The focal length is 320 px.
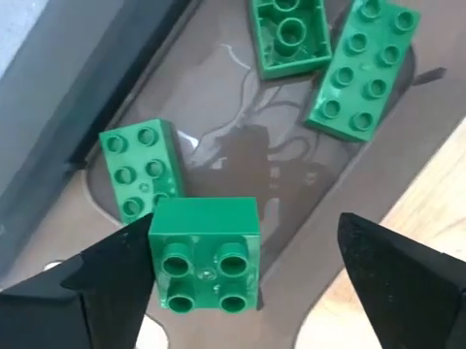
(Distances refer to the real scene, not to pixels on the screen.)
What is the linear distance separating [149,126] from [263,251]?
90mm

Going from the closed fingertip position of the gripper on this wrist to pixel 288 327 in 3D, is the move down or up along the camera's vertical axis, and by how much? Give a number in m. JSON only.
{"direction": "down", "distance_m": 0.067}

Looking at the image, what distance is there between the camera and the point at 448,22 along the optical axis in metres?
0.16

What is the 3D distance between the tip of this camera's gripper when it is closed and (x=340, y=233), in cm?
3.1

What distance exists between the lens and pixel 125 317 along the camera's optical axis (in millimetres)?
74

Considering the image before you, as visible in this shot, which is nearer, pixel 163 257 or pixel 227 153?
pixel 163 257

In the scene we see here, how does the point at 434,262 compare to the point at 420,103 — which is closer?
the point at 434,262

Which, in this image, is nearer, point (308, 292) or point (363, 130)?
point (363, 130)

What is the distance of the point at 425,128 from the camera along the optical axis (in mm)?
167

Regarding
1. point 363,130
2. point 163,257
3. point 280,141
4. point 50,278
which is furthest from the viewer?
point 280,141

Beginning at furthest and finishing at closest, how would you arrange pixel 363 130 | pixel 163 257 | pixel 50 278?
pixel 363 130 > pixel 163 257 > pixel 50 278

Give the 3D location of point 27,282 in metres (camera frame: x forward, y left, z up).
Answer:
(0.061, 0.041, -0.022)

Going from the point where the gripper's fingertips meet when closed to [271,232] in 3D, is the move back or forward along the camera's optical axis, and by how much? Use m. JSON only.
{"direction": "forward", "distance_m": 0.063}

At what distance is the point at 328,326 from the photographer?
17.7cm

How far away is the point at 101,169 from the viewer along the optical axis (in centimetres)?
17.0

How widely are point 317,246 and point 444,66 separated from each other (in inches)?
4.50

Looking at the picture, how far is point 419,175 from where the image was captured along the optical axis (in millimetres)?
169

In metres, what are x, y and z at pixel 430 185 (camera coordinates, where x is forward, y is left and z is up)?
(0.169, -0.105, -0.006)

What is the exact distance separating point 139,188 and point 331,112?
0.10 m

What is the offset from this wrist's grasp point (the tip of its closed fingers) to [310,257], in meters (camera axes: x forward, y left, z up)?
(0.064, -0.036, -0.026)

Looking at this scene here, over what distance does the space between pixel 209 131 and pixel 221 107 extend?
0.01 meters

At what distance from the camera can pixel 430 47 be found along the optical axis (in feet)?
0.54

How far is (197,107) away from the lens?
0.547 ft

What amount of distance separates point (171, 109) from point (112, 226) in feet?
0.24

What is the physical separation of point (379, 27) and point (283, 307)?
14.9cm

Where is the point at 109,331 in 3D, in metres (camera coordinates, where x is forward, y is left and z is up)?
(0.067, 0.027, -0.034)

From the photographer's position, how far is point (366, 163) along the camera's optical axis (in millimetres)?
169
